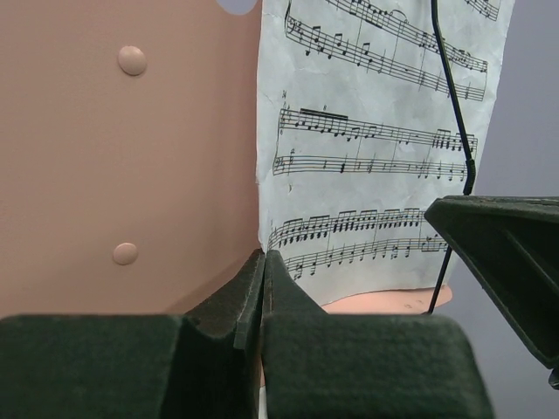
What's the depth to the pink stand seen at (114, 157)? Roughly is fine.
~11 centimetres
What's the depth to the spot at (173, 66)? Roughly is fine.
~11 centimetres
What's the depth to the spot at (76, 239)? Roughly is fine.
~11 centimetres
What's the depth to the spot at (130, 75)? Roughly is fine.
~10 centimetres
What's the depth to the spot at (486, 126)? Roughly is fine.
~24 centimetres
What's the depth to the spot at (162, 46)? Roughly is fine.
~11 centimetres
